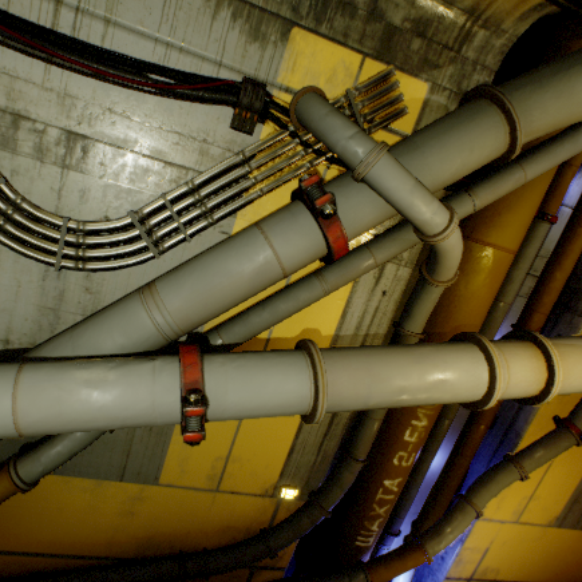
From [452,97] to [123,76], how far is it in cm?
281

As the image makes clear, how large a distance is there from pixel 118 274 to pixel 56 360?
1.02 meters

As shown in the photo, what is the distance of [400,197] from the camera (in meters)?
3.16

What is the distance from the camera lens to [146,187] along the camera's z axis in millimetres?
3474

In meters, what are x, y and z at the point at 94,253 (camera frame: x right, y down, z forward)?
(-1.65, -0.31, 3.42)

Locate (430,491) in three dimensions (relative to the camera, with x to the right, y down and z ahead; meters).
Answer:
(1.83, 2.69, 5.89)

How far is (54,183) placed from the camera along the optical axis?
326cm

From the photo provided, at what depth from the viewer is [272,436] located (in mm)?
4598

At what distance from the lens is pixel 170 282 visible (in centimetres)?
315

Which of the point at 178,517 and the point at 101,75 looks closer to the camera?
the point at 101,75

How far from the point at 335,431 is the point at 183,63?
389 cm

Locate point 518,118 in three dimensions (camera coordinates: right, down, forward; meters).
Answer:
(1.63, -1.25, 3.35)

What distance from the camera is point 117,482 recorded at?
13.9ft

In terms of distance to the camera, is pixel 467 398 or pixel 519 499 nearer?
pixel 467 398

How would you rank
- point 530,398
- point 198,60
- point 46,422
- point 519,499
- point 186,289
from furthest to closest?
point 519,499
point 530,398
point 198,60
point 186,289
point 46,422

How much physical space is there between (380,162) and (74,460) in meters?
3.90

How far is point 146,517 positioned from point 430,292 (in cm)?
377

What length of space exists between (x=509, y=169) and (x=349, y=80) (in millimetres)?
1590

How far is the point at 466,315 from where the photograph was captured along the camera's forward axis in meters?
4.49

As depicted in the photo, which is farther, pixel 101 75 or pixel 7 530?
pixel 7 530

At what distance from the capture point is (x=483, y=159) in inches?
138

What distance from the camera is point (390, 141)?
3973 mm

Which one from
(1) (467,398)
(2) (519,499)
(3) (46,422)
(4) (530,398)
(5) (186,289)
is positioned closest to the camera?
(3) (46,422)
